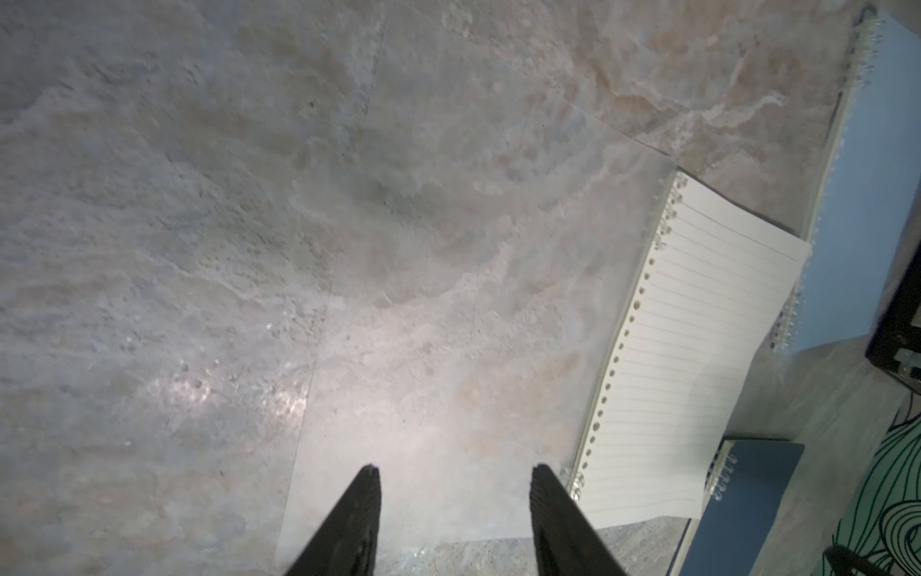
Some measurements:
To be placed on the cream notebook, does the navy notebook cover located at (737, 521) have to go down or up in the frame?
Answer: up
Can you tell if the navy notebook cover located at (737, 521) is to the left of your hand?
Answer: nope
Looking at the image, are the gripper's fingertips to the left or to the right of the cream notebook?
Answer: left
